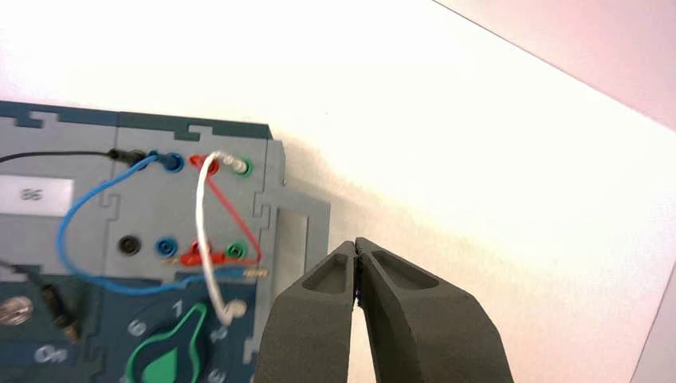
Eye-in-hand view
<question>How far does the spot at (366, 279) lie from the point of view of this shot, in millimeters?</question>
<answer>About 117 mm from the camera.</answer>
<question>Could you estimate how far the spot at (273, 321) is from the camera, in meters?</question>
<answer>Looks like 0.072 m.</answer>
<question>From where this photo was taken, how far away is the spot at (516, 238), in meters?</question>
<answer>Somewhere near 0.340 m.</answer>
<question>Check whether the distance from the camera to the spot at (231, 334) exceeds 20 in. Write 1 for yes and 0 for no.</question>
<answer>0</answer>
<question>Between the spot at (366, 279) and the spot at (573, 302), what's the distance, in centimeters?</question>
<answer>Approximately 33.7 cm.</answer>
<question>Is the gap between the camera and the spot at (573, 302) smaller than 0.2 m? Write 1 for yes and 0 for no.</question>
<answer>0</answer>
